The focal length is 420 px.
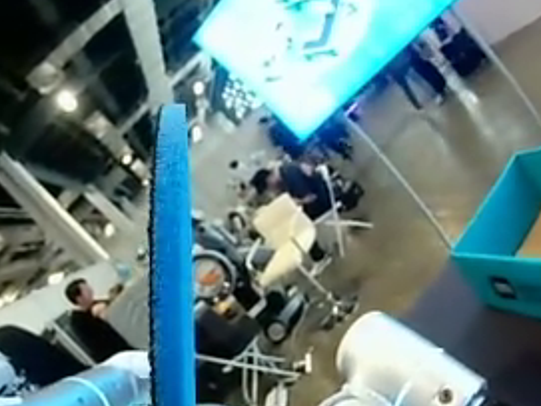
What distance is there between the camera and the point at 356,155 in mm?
6178

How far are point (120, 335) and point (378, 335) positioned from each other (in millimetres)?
3010

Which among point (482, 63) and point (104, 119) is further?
point (104, 119)

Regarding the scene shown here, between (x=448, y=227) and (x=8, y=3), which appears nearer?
(x=448, y=227)

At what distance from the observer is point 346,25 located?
1484 mm

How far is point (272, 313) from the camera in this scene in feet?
12.152

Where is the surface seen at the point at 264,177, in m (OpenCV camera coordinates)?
(-0.054, -0.250, 4.065)

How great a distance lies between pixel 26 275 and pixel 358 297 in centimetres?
533.3

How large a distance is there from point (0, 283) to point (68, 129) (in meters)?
2.769

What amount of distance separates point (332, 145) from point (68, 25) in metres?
4.080

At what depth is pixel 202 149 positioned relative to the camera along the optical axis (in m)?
6.438

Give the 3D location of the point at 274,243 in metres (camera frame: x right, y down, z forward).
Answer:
(0.031, 0.292, 3.101)

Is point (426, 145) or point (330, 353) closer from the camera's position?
point (330, 353)

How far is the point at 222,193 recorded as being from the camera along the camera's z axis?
20.515 ft

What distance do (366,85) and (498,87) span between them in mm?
3509

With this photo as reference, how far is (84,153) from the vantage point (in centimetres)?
669.7

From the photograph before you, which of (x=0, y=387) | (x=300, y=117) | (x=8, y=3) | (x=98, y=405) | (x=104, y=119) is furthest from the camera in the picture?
(x=104, y=119)

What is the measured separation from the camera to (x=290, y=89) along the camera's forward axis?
65.30 inches

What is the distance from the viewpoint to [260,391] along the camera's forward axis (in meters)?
2.842

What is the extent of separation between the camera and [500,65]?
1393 mm

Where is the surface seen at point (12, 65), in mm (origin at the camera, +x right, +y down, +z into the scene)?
(-3259, -1963, 4608)

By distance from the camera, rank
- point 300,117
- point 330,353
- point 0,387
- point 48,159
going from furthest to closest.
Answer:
point 48,159 > point 330,353 > point 300,117 > point 0,387

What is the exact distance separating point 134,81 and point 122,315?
4883mm
